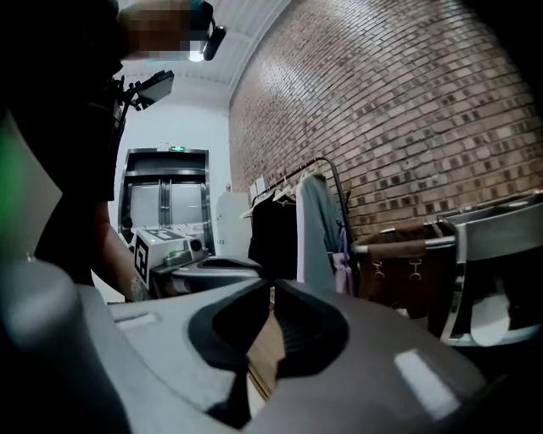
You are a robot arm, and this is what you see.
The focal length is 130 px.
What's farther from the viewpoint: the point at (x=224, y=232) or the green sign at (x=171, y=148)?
green sign at (x=171, y=148)
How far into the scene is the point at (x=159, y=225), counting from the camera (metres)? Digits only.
2.24
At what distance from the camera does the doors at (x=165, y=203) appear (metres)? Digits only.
2.36
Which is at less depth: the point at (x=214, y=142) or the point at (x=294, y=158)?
point at (x=294, y=158)
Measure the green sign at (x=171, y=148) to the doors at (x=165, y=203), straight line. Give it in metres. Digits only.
1.30
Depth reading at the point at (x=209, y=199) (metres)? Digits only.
2.66
